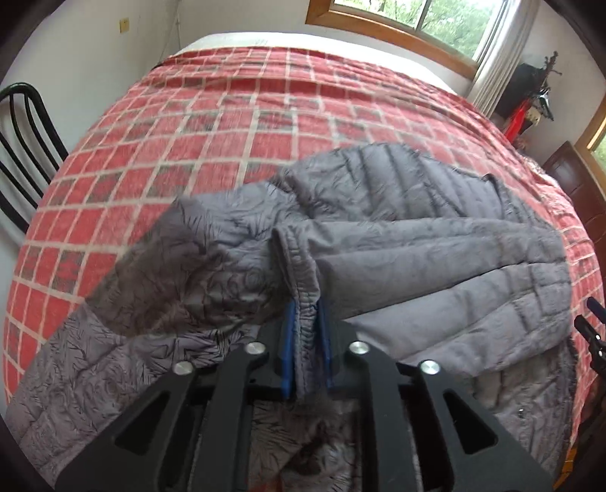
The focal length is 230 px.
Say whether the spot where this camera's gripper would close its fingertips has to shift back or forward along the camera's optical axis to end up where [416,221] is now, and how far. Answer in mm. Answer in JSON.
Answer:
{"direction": "forward", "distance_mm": 29}

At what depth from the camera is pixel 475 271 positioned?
0.486ft

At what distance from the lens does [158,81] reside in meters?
0.309

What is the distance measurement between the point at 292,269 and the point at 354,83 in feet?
1.383

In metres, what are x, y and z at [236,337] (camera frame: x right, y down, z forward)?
(-0.038, 0.049, 0.120)

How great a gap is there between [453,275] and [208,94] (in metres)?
0.390

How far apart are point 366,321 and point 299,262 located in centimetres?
4.8

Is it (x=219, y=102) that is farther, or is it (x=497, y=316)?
(x=219, y=102)

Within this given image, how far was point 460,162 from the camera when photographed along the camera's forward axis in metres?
0.284

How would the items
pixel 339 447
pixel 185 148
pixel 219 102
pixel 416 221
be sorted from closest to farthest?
pixel 339 447 < pixel 416 221 < pixel 185 148 < pixel 219 102

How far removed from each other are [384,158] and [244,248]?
0.578 ft

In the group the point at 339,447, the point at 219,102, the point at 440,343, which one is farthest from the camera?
the point at 219,102

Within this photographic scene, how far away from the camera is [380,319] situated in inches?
4.64

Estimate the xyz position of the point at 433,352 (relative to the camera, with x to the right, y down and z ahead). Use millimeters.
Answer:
(76, 61, 112)

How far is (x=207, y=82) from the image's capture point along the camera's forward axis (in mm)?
296

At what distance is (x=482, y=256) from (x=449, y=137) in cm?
28.7

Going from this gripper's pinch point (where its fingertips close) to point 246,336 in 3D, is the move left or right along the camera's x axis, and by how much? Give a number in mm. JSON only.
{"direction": "left", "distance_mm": 32}

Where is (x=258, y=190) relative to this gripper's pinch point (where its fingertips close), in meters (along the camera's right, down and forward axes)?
(-0.035, -0.080, 0.039)

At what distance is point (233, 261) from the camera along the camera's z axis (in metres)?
0.127

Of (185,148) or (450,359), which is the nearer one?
(450,359)

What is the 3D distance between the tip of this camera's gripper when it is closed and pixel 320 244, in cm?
3.9

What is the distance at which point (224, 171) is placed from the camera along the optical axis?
0.667 feet

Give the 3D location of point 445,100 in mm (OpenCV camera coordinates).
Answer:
(384, -404, 447)

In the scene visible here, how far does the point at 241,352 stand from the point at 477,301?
0.527 feet

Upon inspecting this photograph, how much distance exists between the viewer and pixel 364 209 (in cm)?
18.5

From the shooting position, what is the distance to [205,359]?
4.44 inches

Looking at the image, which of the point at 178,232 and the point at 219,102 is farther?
the point at 219,102
